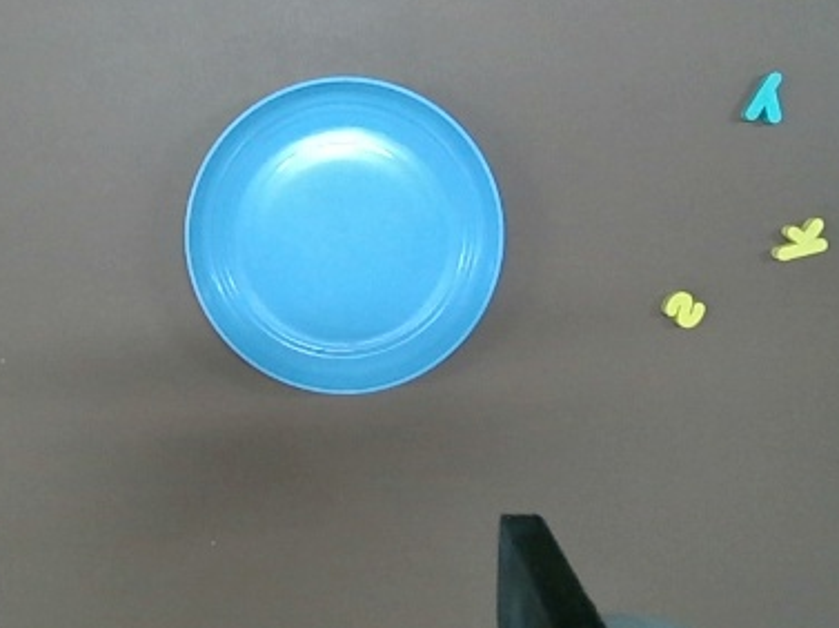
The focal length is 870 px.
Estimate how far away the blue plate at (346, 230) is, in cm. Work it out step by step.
Physical size ≈ 19.6 cm
Edges: (185, 236), (501, 236)
Apparent size = 501 - 185 = 316 px
Distance from the camera = focal length · physical size / apparent size = 870 · 19.6 / 316 = 54.0 cm
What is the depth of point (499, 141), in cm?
55.6
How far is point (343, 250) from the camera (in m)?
0.55
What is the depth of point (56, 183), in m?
0.56
